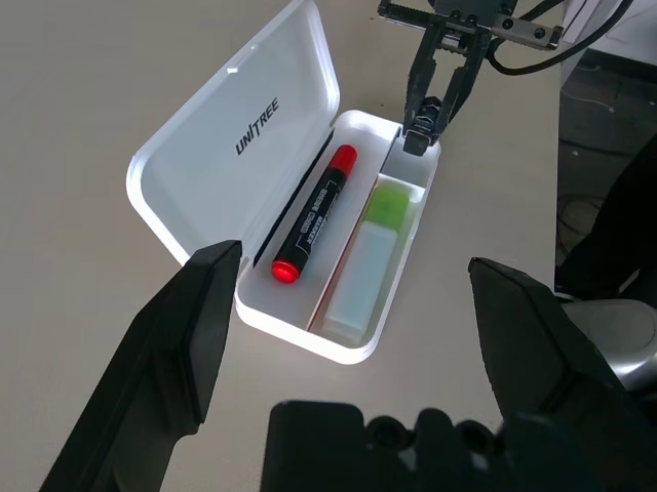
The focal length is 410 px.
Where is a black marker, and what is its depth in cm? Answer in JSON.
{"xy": [319, 213], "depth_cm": 26.6}
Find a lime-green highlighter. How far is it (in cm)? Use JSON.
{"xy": [370, 258], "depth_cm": 25.9}
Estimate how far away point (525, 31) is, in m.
0.25
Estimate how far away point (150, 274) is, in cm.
24.7
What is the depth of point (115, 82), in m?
0.36
